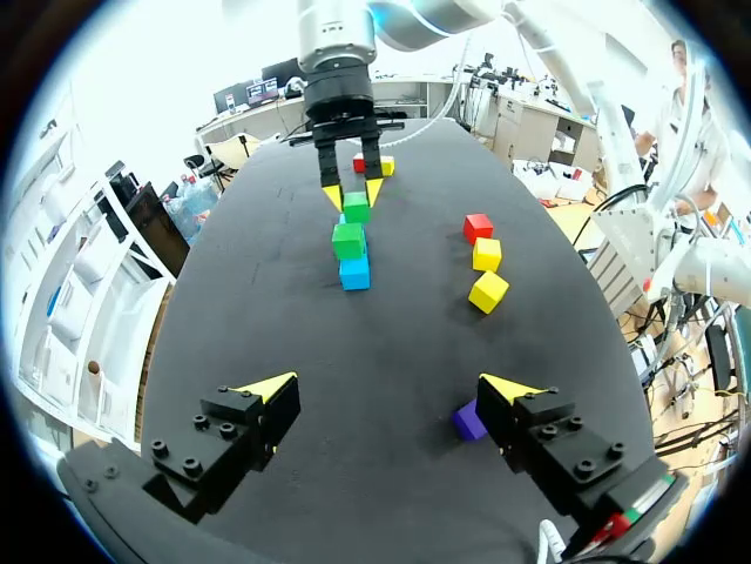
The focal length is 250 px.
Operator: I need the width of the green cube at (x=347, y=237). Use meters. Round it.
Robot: 0.03 m
